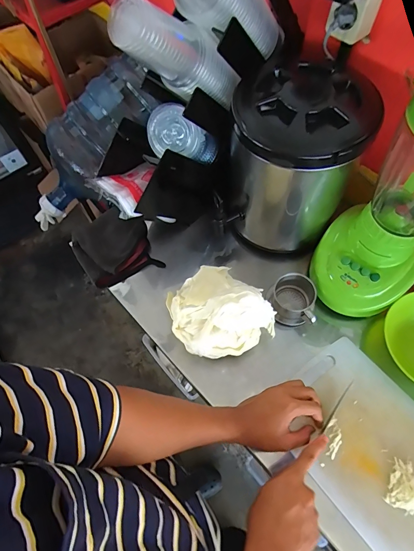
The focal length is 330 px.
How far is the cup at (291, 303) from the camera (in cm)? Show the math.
Endpoints: (291, 272), (291, 327)
Physical size ≈ 10.2 cm
Size in pixels = 327 - 272 = 55 px
Distance = focal length · physical size / size in pixels = 330 · 10.2 / 55 = 61.2 cm
